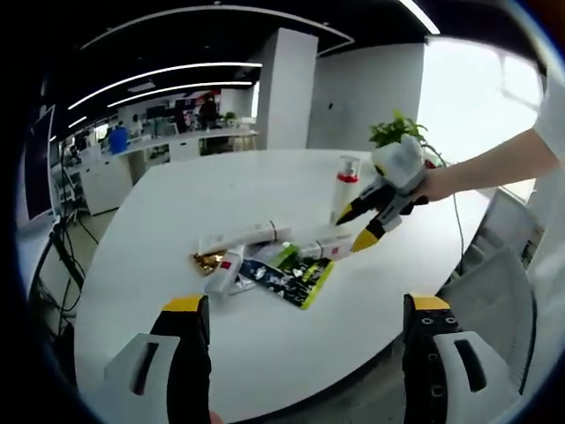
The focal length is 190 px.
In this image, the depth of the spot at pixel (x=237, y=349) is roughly 18 cm.
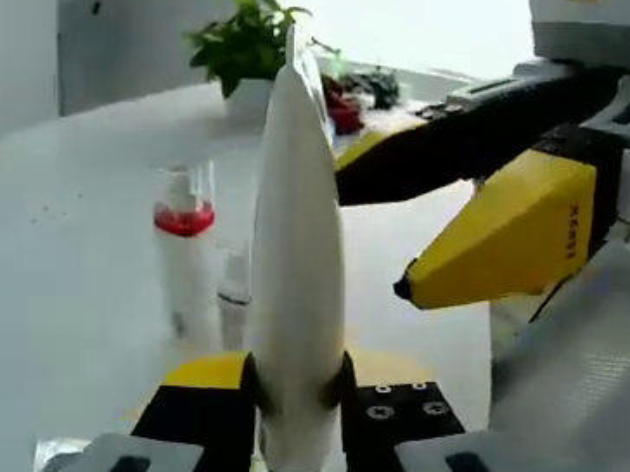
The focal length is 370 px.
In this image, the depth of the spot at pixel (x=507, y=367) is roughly 30 cm.
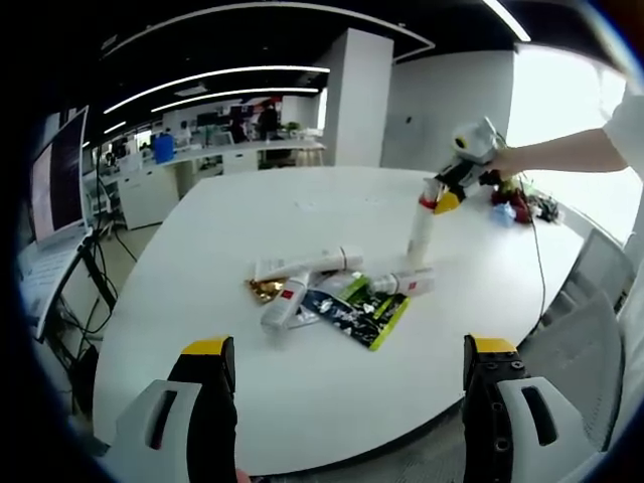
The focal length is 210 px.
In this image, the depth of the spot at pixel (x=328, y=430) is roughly 15 cm.
